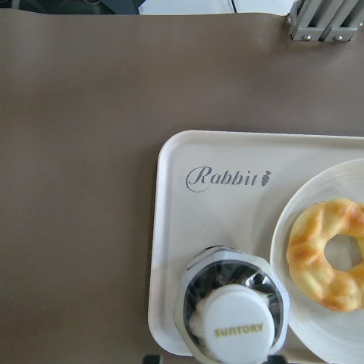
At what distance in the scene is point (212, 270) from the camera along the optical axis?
22.5 cm

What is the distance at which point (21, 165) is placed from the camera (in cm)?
37.8

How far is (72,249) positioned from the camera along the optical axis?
36.5 centimetres

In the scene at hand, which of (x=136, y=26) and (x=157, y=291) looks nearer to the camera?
(x=157, y=291)

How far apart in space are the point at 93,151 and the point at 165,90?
0.102 m

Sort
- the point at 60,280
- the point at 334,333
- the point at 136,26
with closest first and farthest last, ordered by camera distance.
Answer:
the point at 334,333, the point at 60,280, the point at 136,26

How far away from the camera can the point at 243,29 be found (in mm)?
382

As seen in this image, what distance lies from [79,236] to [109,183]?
0.062 metres

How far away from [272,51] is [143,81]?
0.143 metres

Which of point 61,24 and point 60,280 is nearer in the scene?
point 60,280

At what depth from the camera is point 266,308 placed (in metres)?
0.199

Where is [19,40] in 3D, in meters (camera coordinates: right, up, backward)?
(-0.184, 0.160, -0.395)

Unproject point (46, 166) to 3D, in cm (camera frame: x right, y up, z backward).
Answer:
(-14.5, 1.7, -37.7)

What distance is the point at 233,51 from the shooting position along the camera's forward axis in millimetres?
380

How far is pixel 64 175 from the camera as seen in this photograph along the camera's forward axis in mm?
375

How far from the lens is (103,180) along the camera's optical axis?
14.63 inches

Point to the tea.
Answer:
(238, 331)

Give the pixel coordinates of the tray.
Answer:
(167, 228)

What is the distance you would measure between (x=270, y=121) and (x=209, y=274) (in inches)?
8.03
